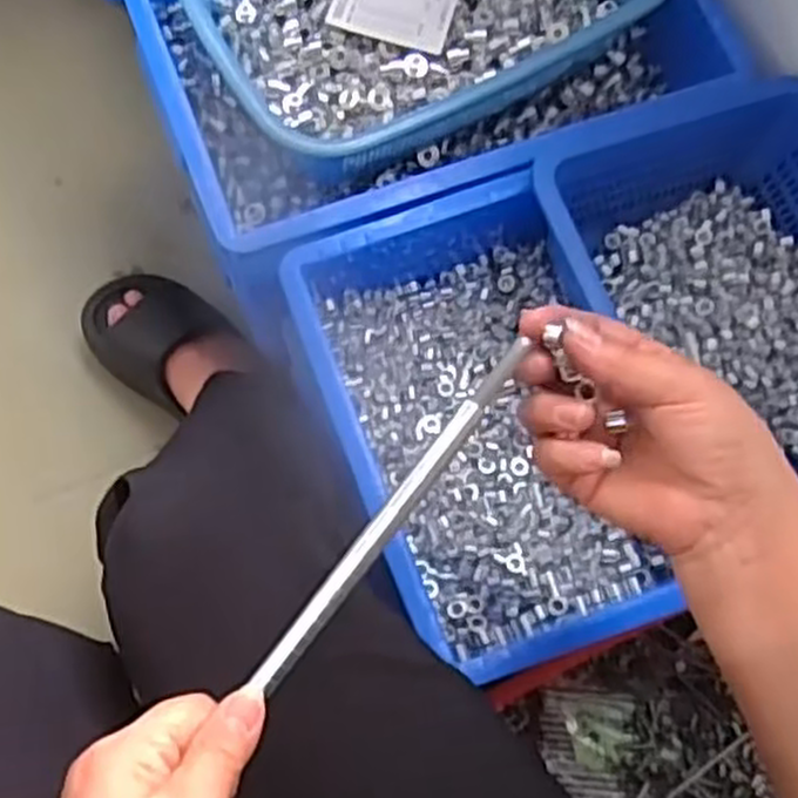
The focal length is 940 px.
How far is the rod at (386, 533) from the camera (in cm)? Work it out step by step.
Edges: (525, 339), (255, 693)
Actual size ≈ 19.0 cm
Size in the image = √((525 - 255)² + (693 - 339)²) = 445 px
Depth = focal length × actual size / size in the image = 940 × 19.0 / 445 = 40.1 cm
